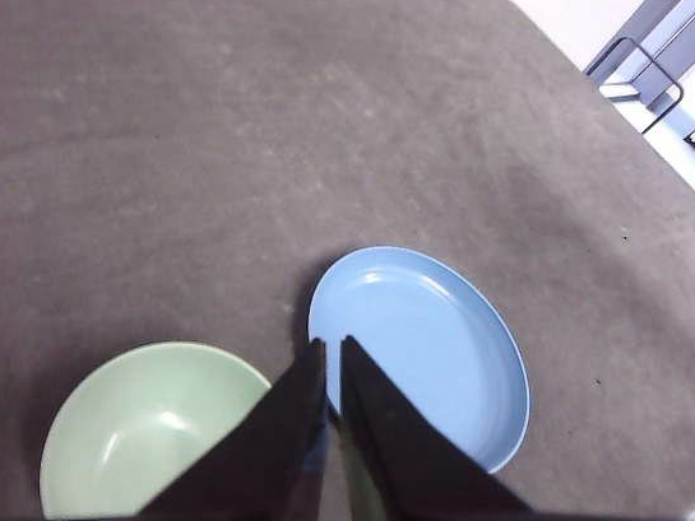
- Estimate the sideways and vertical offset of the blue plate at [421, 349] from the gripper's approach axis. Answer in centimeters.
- 7.2 cm right / 20.4 cm down
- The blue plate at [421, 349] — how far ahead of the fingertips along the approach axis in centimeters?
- 31.0 cm
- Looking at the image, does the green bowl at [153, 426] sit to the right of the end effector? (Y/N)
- N
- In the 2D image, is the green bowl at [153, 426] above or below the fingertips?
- below
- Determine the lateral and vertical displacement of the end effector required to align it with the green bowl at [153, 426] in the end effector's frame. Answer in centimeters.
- 11.5 cm left / 18.2 cm down
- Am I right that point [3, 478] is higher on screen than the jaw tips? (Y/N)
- N
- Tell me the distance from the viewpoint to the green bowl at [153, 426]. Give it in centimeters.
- 36.7 cm
